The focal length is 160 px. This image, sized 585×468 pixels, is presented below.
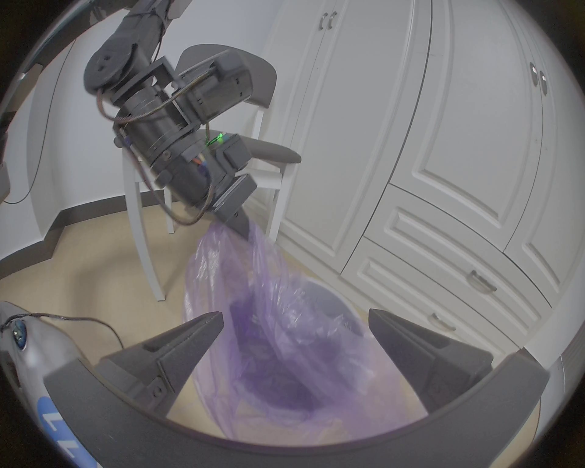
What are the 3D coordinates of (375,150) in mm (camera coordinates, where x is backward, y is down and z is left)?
(-402, -245, -245)

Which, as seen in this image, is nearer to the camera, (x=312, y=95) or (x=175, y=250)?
(x=312, y=95)

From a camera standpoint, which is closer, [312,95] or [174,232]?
[312,95]

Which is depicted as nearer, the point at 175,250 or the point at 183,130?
the point at 183,130

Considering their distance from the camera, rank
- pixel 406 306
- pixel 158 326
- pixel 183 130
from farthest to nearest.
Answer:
pixel 406 306
pixel 158 326
pixel 183 130

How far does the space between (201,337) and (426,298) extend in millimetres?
587

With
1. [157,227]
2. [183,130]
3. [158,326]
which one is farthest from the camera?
[157,227]

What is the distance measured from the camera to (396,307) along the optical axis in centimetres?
45.5

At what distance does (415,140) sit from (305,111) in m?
0.398

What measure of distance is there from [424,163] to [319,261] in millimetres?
500

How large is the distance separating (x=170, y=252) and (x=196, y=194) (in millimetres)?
561

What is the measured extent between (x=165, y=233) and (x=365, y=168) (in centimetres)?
85.3

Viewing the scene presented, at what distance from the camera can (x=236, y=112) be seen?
2.410 feet

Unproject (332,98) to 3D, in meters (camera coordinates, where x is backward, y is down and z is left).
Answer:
(-0.429, -0.462, -0.138)

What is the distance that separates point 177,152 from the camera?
4.68 inches

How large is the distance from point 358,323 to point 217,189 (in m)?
0.285

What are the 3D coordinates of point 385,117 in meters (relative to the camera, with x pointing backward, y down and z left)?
(-0.352, -0.336, -0.269)

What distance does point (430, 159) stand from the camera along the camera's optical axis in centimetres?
31.0

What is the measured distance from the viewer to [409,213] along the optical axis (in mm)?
382

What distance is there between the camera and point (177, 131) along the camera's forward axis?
113mm

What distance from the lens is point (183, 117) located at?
0.367ft

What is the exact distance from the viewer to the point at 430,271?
1.203 ft

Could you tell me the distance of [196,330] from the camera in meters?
0.061
